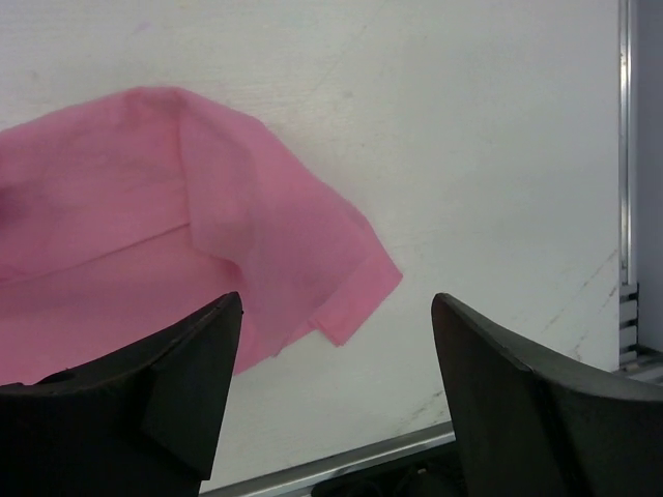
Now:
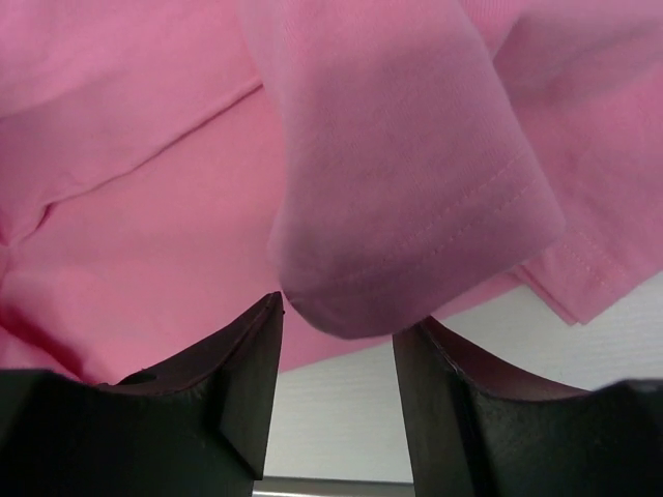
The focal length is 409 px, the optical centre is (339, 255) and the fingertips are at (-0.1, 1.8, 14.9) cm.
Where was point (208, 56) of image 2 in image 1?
[155, 207]
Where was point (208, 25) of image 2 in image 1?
[158, 192]
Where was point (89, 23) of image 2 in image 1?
[71, 178]
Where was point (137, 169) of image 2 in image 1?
[78, 266]
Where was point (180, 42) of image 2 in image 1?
[137, 197]
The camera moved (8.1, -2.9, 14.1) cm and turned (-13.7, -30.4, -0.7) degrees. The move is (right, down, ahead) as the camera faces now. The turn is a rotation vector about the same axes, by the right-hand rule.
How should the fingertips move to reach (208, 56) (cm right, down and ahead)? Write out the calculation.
Same point in image 1: (155, 207)
Lens distortion: small
With the camera's turn undone = (155, 207) rotated by (13.7, 30.4, 0.7) degrees = (382, 109)
Disparity in x = 382 - 208 = 174 px
Pixels from centre = 382 - 339 = 43 px
Depth = (focal length * move right - pixels from centre * move ahead) / disparity = (409 * 8.1 - 43 * 14.1) / 174 = (3312.9 - 606.3) / 174 = 2706.6 / 174 = 15.6 cm
Right of the camera = (x - centre x) * depth / focal length = (208 - 339) * 15.6 / 409 = -5.0 cm
Down from the camera = (y - centre y) * depth / focal length = (56 - 255) * 15.6 / 409 = -7.6 cm
Offset = (right, down, depth) - fingertips = (-5.0, -7.6, 15.6) - (-0.1, 1.8, 14.9) = (-4.9, -9.4, 0.7) cm
Between the fingers? no
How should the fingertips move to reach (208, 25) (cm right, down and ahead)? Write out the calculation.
Same point in image 1: (158, 192)
Lens distortion: small
With the camera's turn undone = (158, 192) rotated by (13.7, 30.4, 0.7) degrees = (384, 93)
Disparity in x = 384 - 208 = 176 px
Pixels from centre = 384 - 339 = 45 px
Depth = (focal length * move right - pixels from centre * move ahead) / disparity = (409 * 8.1 - 45 * 14.1) / 176 = (3312.9 - 634.5) / 176 = 2678.4 / 176 = 15.2 cm
Right of the camera: about -4.9 cm
Down from the camera: about -8.7 cm
Offset = (right, down, depth) - fingertips = (-4.9, -8.7, 15.2) - (-0.1, 1.8, 14.9) = (-4.8, -10.5, 0.3) cm
Between the fingers? no
